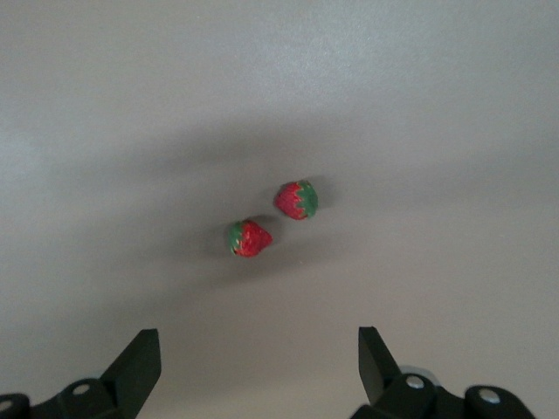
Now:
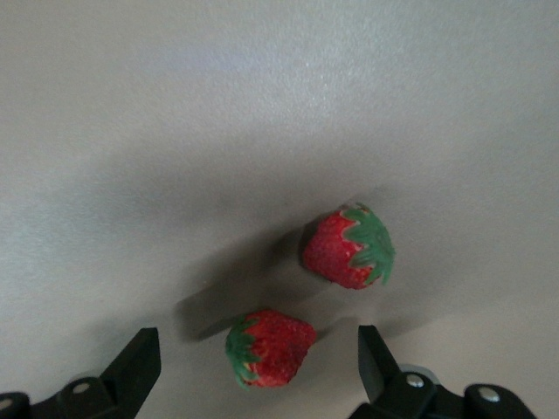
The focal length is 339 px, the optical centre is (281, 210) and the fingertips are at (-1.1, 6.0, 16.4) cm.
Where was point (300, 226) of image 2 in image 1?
[275, 185]
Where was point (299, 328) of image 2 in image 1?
[264, 233]
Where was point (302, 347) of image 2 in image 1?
[264, 241]
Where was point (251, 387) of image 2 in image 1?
[236, 253]
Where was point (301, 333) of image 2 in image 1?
[265, 236]
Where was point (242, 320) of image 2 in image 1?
[238, 222]
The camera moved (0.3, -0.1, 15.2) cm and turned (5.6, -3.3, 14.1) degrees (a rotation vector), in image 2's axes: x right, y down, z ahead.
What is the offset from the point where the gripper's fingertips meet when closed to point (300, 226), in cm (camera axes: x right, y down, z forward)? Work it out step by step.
Same point in image 1: (275, 185)
Lens distortion: small
Corrected for the turn = (275, 185) rotated by (-5.6, 3.3, -14.1) degrees = (292, 218)
Disparity in x = 292 - 300 = -8 px, too small to triangulate
Depth ≈ 14.4 cm
Right of the camera = (x - centre x) × depth / focal length = (300 - 281) × 14.4 / 339 = 0.8 cm
Down from the camera = (y - centre y) × depth / focal length = (226 - 210) × 14.4 / 339 = 0.7 cm
Offset = (right, down, depth) - fingertips = (0.8, 0.7, 14.4) - (-1.1, 6.0, 16.4) = (1.9, -5.3, -2.0) cm
Would the fingertips close on that exact spot? no
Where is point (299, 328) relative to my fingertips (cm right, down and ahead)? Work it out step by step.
Same point in image 1: (264, 233)
Lens distortion: small
Corrected for the turn = (264, 233) rotated by (-5.6, 3.3, -14.1) degrees = (294, 267)
Disparity in y = 267 - 328 = -61 px
Pixels from centre = 267 - 210 = 57 px
Depth = (focal length × move down - pixels from centre × move ahead) / disparity = (339 × (-0.1) - 57 × 15.2) / (-61) = (-33.9 - 866.4) / (-61) = -900.3 / (-61) = 14.8 cm
Right of the camera = (x - centre x) × depth / focal length = (299 - 281) × 14.8 / 339 = 0.8 cm
Down from the camera = (y - centre y) × depth / focal length = (328 - 210) × 14.8 / 339 = 5.2 cm
Offset = (right, down, depth) - fingertips = (0.8, 5.2, 14.8) - (-1.1, 6.0, 16.4) = (1.9, -0.8, -1.6) cm
Would the fingertips close on that exact spot? yes
